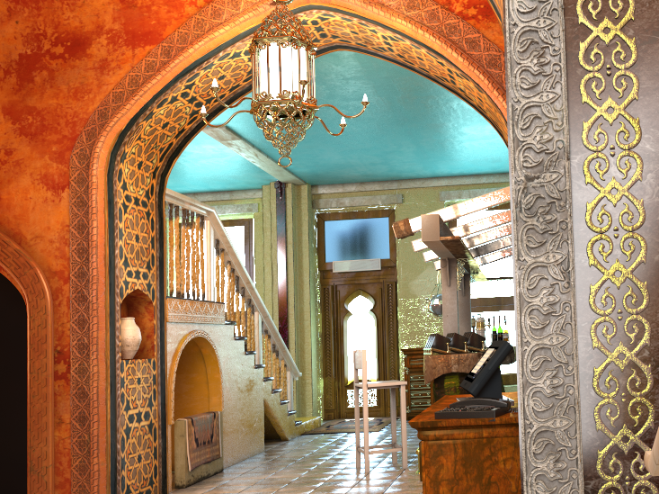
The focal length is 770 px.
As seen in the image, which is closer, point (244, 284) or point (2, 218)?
point (2, 218)

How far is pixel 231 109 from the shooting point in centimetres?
1025

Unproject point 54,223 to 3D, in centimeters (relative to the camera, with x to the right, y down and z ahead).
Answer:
(-234, -19, 731)

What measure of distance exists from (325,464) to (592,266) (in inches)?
258

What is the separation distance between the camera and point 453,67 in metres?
6.81

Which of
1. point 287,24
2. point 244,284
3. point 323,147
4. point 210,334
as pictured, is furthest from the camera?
point 323,147

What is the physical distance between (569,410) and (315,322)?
465 inches

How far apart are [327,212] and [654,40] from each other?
39.3 ft

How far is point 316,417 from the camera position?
13288 millimetres

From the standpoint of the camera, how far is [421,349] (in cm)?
1348

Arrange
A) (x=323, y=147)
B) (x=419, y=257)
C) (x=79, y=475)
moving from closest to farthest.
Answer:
1. (x=79, y=475)
2. (x=323, y=147)
3. (x=419, y=257)

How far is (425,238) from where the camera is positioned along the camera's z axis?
732cm

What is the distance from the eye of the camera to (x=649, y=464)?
2129 mm

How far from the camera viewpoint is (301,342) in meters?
14.3

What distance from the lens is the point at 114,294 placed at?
7.27 meters

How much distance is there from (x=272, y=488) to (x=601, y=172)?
5.65 meters

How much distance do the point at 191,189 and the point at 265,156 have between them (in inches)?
120

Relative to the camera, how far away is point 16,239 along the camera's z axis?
7.38m

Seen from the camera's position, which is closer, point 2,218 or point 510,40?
point 510,40

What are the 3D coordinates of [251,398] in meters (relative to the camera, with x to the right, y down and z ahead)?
(-0.96, 1.99, 10.34)

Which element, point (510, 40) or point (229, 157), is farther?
point (229, 157)

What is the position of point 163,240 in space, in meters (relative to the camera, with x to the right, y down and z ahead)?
(-1.63, -0.05, 8.24)

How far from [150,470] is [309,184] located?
26.1 ft
